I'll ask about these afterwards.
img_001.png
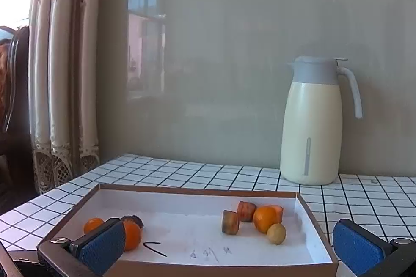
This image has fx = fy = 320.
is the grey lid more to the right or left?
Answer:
Right.
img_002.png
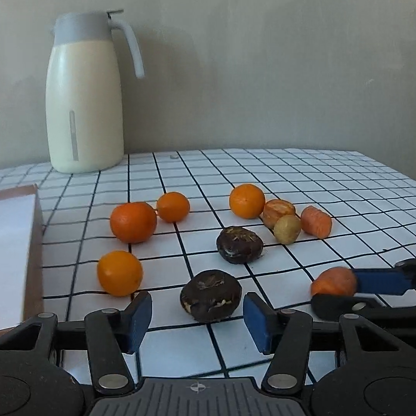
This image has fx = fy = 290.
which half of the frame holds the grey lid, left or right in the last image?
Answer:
Left.
